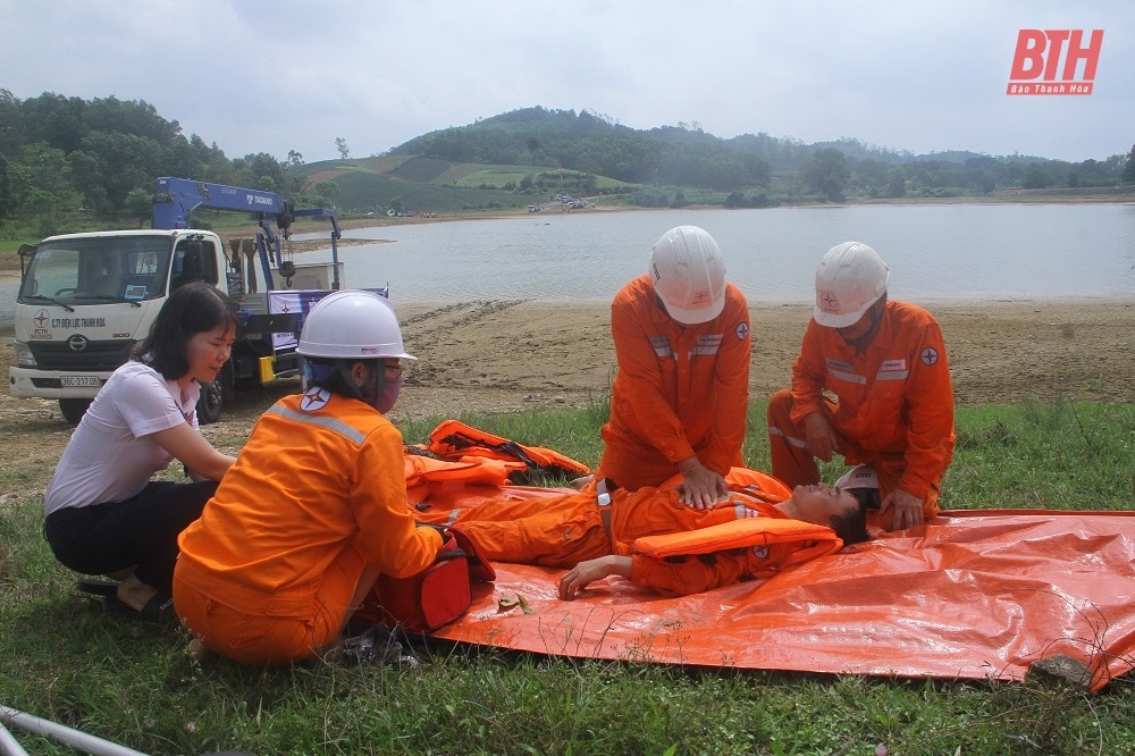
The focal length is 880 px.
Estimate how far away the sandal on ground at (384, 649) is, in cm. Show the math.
Edge pixels: (342, 653), (418, 660)
Actual span ≈ 26.7 cm
Apparent span = sqrt((418 - 342)^2 + (660 - 653)^2) = 76 px
Depth = focal length * actual span / apparent span = 880 * 26.7 / 76 = 309.2 cm
